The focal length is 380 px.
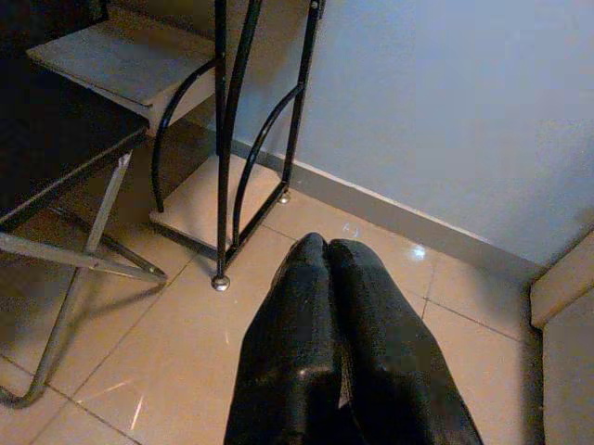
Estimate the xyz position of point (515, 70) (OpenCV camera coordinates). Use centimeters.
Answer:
(39.8, -27.4, 68.9)

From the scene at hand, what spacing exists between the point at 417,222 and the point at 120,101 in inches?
29.41

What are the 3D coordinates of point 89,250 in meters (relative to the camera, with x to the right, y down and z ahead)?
(-0.330, 0.050, 0.586)

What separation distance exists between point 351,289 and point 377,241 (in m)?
0.945

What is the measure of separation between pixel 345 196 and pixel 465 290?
0.386m

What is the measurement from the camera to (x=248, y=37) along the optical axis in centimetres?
55.8

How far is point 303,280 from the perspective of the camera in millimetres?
69

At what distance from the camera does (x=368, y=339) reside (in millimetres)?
60

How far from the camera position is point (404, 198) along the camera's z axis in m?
0.982

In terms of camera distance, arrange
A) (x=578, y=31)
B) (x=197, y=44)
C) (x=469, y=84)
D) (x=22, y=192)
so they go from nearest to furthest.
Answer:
(x=22, y=192)
(x=578, y=31)
(x=469, y=84)
(x=197, y=44)

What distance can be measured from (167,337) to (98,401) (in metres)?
0.159

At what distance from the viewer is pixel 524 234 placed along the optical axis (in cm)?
88.8

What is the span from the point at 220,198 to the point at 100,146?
8.84 inches

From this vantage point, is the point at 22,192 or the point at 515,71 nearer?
the point at 22,192

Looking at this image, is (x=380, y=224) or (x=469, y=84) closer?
(x=469, y=84)

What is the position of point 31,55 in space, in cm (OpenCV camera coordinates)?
(-55.8, -34.1, 77.4)

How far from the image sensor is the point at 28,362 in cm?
71.7

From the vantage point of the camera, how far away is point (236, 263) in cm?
89.8

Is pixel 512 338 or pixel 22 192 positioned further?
pixel 512 338

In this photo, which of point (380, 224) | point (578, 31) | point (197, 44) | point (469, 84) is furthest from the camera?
point (380, 224)

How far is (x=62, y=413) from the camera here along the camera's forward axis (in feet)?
2.194

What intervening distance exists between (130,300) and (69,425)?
245 millimetres

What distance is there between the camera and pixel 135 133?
0.561 metres
